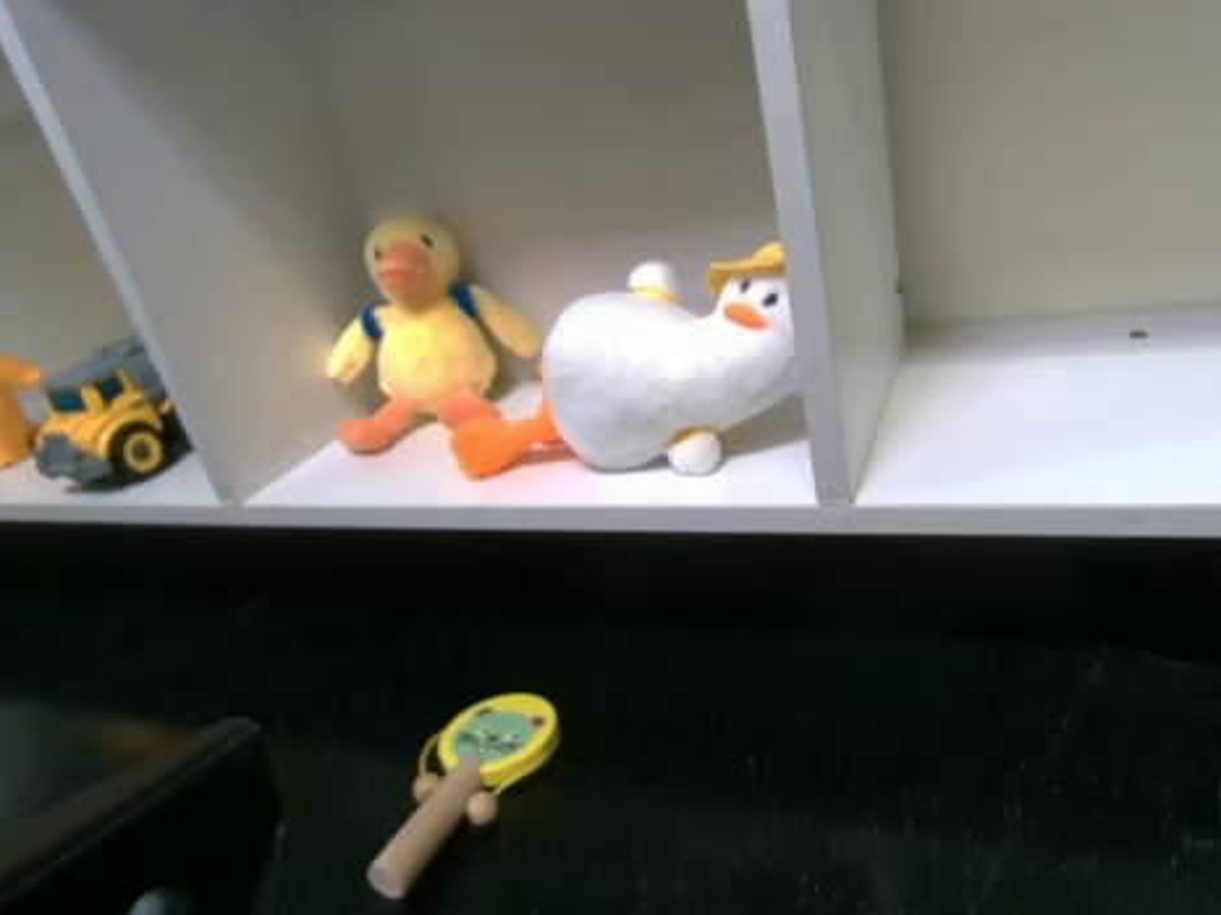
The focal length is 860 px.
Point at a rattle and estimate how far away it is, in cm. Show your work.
Position in the image: (499, 738)
Opposite edges: (366, 877), (538, 697)
Apparent span = √((538 − 366)² + (877 − 697)²) = 249 px
True span ≈ 9.6 cm
Distance from the camera = focal length × true span ÷ apparent span = 860 × 9.6 ÷ 249 = 33.2 cm
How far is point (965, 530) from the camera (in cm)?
30.5
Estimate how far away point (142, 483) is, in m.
0.48
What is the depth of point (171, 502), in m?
0.45
